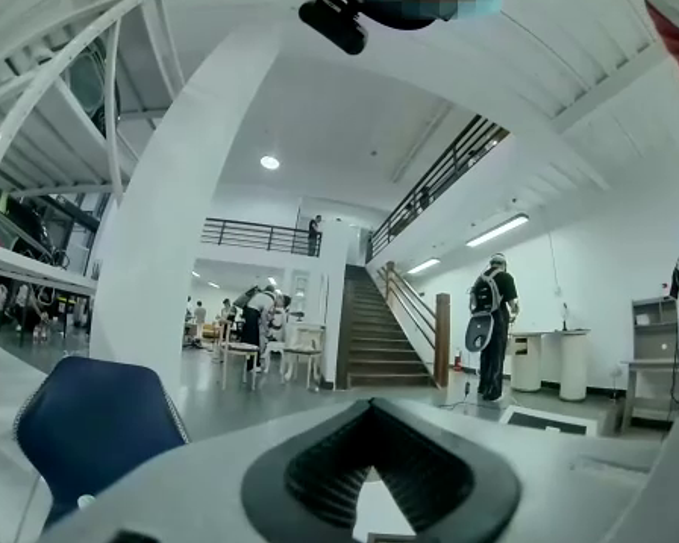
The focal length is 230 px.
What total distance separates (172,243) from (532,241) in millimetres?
4091

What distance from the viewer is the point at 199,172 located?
79.4 centimetres

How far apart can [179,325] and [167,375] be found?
18.7 cm

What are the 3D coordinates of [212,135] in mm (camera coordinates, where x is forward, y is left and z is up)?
(826, 523, 558)

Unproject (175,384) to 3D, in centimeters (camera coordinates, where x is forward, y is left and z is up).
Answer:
(71.4, 62.9, -40.9)

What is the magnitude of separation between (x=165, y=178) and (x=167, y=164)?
0.05 metres

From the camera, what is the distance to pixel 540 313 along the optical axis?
251.9 centimetres

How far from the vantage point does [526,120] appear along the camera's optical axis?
58.39 inches

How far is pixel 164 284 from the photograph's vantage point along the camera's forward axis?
691 mm

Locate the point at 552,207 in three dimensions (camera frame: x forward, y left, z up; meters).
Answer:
(2.497, -3.069, 1.023)

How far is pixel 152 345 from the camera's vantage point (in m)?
0.63

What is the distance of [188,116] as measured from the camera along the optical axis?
0.69 m

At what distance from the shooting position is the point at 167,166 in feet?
2.16

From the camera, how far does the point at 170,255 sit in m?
0.71

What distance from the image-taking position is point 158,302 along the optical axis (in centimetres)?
66.8
